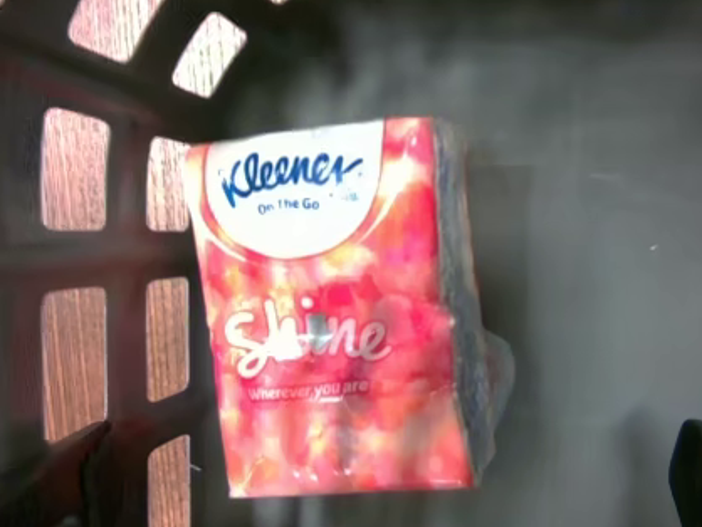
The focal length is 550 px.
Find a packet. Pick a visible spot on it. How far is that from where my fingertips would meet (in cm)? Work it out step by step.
Where the fingertips would meet: pixel (395, 452), depth ≈ 9.5 cm
Packet: pixel (363, 381), depth ≈ 9.7 cm
Forward = object depth − fingertip depth = 9.7 − 9.5 = 0.2 cm
Right of the fingertips ≈ -0.6 cm
Down from the fingertips ≈ -1.2 cm
Straight-line distance = √(forward² + right² + down²) = √(0.2² + (-0.6)² + (-1.2)²) = 1.4 cm
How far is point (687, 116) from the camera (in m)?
0.114
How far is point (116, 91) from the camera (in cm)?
9.4
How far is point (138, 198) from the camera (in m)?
0.104
